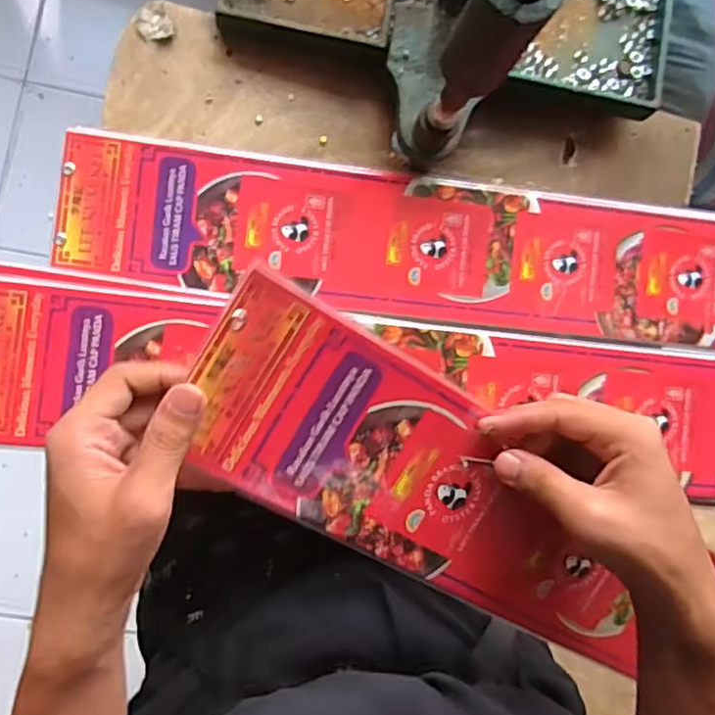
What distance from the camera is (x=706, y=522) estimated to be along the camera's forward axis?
1306 millimetres

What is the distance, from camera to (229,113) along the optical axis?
1.581 ft

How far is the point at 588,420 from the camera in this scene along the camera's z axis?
0.343 metres

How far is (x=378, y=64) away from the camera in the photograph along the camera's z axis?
1.595 ft

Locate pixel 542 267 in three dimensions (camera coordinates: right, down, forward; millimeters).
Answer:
(150, -74, 515)

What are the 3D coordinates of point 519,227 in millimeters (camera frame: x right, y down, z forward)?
(131, -106, 510)

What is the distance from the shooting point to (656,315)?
0.533 metres

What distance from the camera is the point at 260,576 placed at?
0.530 meters

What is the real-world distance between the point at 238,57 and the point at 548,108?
254 millimetres

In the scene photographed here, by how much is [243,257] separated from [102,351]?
126mm

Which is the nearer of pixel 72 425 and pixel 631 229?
pixel 72 425

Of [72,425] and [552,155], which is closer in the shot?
[72,425]

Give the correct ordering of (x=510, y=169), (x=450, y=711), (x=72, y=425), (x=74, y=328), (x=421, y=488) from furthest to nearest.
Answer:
(x=510, y=169)
(x=74, y=328)
(x=421, y=488)
(x=450, y=711)
(x=72, y=425)

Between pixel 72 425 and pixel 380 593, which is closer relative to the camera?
pixel 72 425

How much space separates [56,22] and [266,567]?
47.02 inches

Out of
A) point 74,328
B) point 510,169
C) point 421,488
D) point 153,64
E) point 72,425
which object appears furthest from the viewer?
point 510,169

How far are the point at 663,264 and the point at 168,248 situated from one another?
1.330ft

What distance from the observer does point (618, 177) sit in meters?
0.544

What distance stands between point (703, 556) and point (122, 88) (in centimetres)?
49.2

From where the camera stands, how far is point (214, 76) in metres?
0.481

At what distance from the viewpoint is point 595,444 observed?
1.139ft

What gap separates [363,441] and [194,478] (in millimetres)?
95

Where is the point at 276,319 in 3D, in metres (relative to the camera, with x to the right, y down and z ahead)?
(-0.042, -0.020, 0.323)
